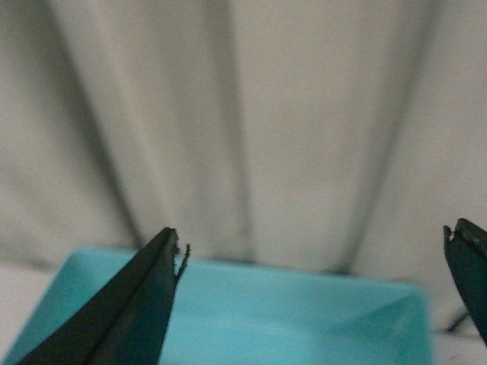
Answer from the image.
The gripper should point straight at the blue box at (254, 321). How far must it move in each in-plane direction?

Left by 1.9 centimeters, then down by 26.8 centimeters

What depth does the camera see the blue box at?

Around 37.8 centimeters

